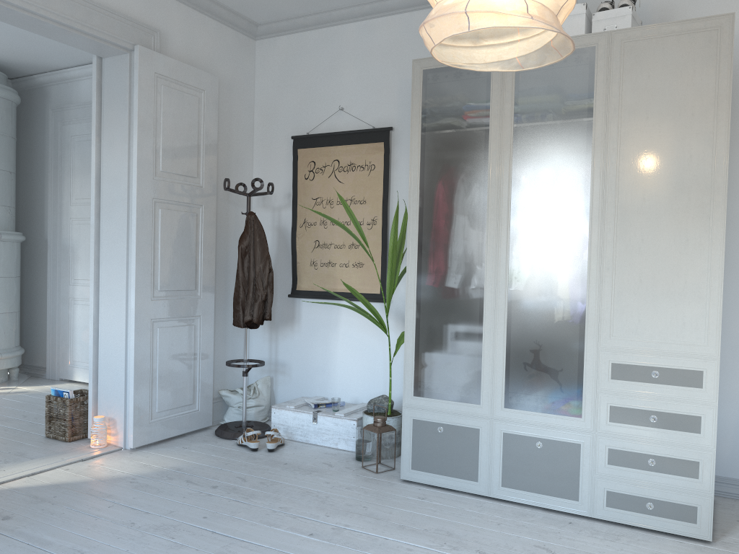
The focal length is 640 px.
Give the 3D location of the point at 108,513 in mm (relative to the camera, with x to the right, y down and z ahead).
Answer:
(-1145, 989, 2808)

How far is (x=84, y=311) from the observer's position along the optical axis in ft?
18.7

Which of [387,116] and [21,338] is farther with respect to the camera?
[21,338]

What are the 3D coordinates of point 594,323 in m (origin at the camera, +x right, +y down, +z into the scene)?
(1.00, 0.16, 2.86)

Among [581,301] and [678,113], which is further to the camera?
[581,301]

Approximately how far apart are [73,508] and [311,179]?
8.23 ft

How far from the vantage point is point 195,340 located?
13.6 feet

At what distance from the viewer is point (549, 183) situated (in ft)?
19.0

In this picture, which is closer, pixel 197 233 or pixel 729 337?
pixel 729 337

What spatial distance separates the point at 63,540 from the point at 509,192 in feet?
7.96

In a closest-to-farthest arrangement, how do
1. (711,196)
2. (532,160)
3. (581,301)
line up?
(711,196)
(581,301)
(532,160)

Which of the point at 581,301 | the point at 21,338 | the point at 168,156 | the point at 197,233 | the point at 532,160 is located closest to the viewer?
the point at 168,156

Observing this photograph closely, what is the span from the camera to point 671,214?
2.70 m

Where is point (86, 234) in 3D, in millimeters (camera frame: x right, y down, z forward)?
(-2501, -484, 5664)

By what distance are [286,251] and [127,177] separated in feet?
4.05

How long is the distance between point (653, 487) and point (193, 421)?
108 inches

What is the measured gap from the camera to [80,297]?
18.8 ft

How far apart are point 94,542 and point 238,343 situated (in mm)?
2214

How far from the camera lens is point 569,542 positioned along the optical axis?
103 inches

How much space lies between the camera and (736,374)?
3.24m

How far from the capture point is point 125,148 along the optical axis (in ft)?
12.2

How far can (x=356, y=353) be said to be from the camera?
4309 mm

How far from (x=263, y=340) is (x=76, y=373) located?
7.13ft
